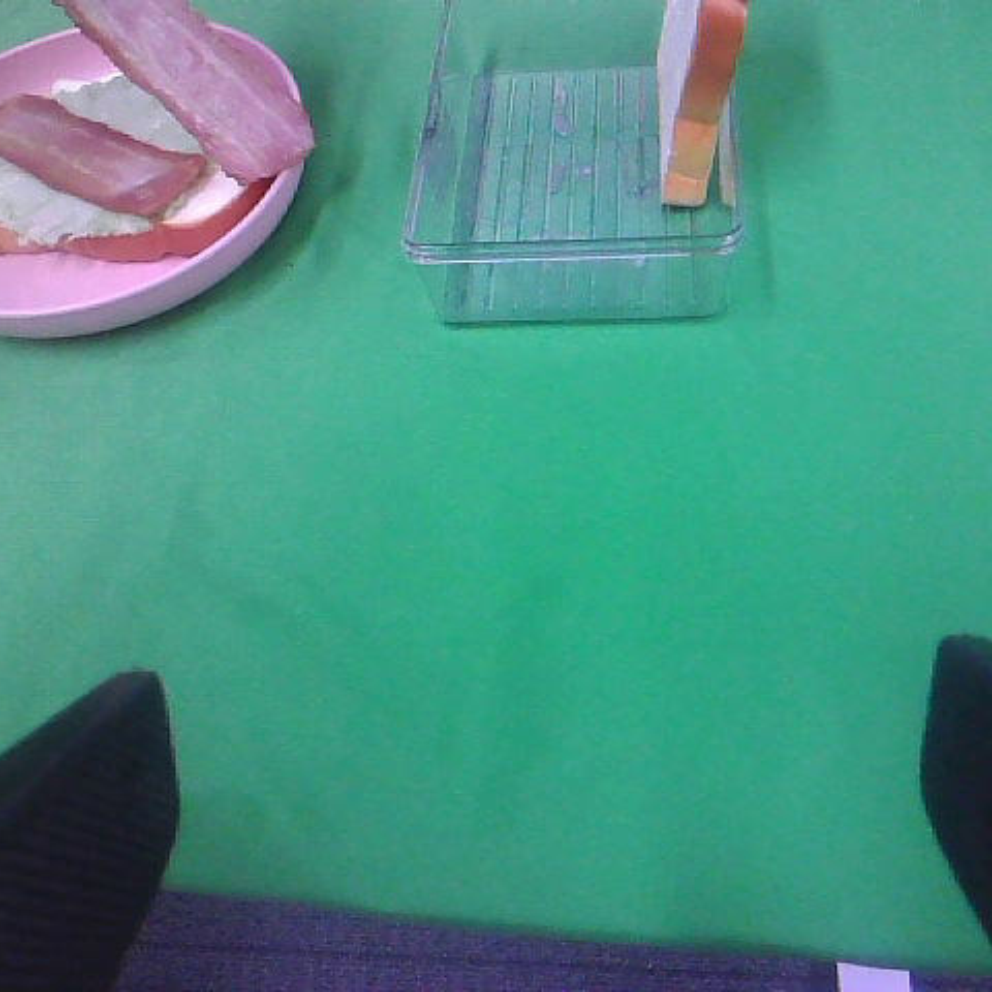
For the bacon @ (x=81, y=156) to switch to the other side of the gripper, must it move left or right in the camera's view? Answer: Right
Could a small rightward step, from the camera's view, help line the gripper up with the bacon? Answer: No
